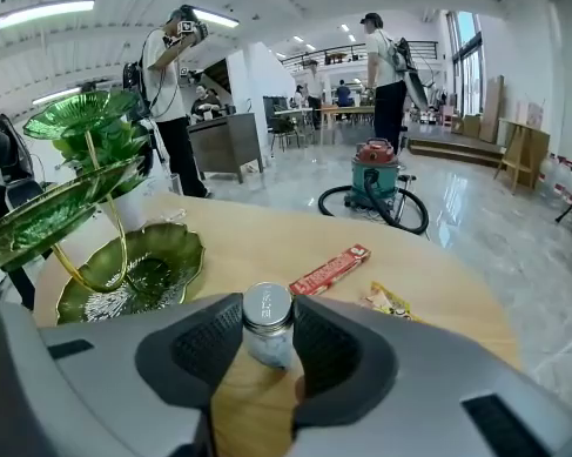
How far does the surface at (314,172) sit from the red snack bar at (330,270)?
(1) 97 centimeters
(2) 196 centimeters
Answer:
2
I want to know how far the orange candy packet at (391,301) is from the surface at (239,224).
(1) 19 centimeters
(2) 13 centimeters
(3) 28 centimeters
Answer:
3
Camera distance of the orange candy packet at (391,301)?
(1) 16 centimeters
(2) 27 centimeters
Answer:
1
So how far away from us is the surface at (325,109) in this picture?
(1) 270 centimeters
(2) 470 centimeters
(3) 155 centimeters
(4) 819 centimeters
Answer:
1
Between the green leaf-shaped tiered dish at (132,268) and the surface at (239,224), which is nearer the lens?
(1) the green leaf-shaped tiered dish at (132,268)
(2) the surface at (239,224)
Answer:
1
quick q: the surface at (336,142) farther from cam than the red snack bar at (330,270)?
(1) Yes
(2) No
Answer:
1
